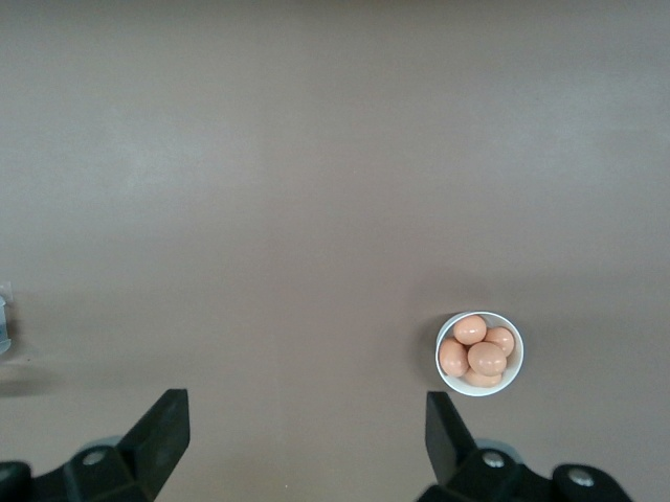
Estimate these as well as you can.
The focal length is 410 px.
Input: Do you think the tan-orange egg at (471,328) is narrow enough for the gripper fingers if they open to 10 cm?
[A] Yes
[B] No
Output: [A]
Input: Going from the tan-orange egg at (471,328) to the bowl at (494,319), what are the camera-frame left/right, up/down and forward/back distances?
[A] 3.9 cm left, 0.9 cm up, 2.0 cm forward
[B] 3.9 cm right, 0.9 cm up, 2.0 cm forward
Output: [B]
